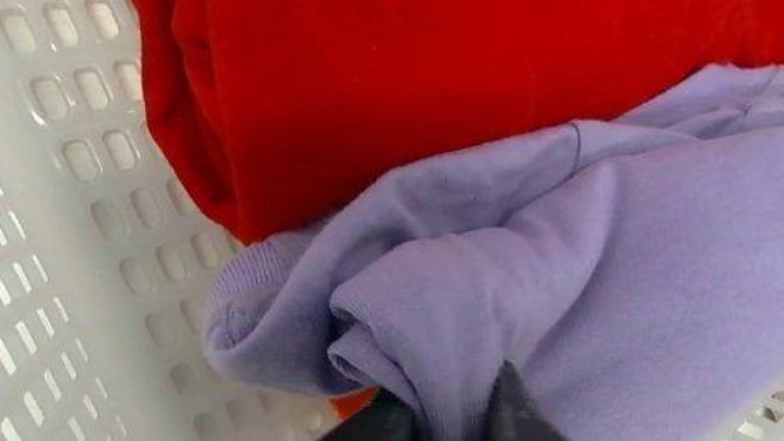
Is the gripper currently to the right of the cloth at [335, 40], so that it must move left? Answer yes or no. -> yes
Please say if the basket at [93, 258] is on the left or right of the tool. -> left
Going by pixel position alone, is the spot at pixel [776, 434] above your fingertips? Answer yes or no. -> no
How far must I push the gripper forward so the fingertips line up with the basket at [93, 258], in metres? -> 0.033
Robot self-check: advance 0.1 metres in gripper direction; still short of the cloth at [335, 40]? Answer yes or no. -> no
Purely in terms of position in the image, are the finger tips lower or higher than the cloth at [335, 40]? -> lower
